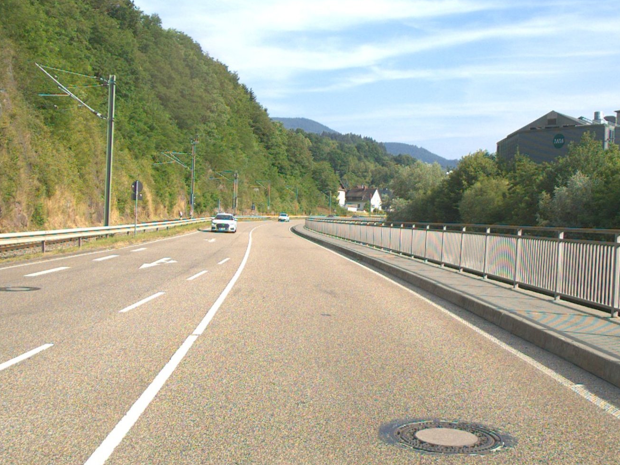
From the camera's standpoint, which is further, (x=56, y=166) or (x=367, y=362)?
(x=56, y=166)

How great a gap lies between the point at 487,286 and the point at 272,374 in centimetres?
779

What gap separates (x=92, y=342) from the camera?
8.64 m

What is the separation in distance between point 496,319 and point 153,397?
6.13 m

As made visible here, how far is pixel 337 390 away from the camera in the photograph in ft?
21.3

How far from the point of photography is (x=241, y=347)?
845 cm

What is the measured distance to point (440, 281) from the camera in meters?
15.6

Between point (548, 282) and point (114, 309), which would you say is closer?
point (114, 309)

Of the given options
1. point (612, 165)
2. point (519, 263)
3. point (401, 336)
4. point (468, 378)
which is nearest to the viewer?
point (468, 378)

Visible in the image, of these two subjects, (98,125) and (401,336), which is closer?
(401,336)

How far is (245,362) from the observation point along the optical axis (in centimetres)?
766

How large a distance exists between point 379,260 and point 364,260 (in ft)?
1.95

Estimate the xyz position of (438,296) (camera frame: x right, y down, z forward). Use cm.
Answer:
(233, 111, 1380)

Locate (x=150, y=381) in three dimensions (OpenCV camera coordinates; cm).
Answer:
(-140, 125, 672)

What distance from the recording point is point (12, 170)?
42.8 metres

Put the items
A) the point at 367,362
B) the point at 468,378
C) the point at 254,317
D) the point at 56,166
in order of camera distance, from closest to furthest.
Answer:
the point at 468,378, the point at 367,362, the point at 254,317, the point at 56,166

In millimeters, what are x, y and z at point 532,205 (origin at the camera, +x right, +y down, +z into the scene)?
(21771, -2525, 74803)

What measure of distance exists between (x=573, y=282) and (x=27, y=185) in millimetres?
39508

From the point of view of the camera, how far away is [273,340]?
29.6ft

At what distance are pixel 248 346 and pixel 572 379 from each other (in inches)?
138

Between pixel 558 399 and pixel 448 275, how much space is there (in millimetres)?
9992

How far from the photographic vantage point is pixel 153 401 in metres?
6.11

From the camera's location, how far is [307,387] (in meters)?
6.59
